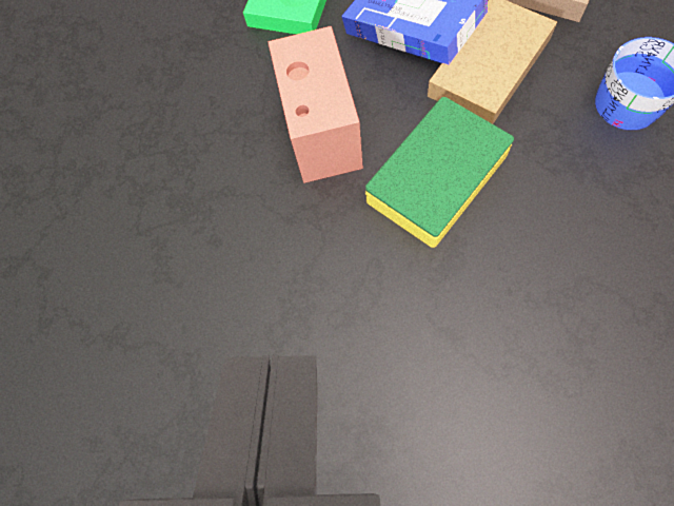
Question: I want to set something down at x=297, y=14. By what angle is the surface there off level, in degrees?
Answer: 1°

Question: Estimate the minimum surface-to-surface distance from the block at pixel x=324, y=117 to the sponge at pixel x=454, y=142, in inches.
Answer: 0.8 in

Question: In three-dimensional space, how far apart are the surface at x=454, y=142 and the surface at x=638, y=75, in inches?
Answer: 6.4 in

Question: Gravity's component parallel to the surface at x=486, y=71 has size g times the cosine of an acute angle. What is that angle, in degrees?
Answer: 90°

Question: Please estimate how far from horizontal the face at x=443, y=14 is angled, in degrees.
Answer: 11°

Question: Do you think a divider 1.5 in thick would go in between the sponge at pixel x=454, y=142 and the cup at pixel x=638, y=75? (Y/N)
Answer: Y

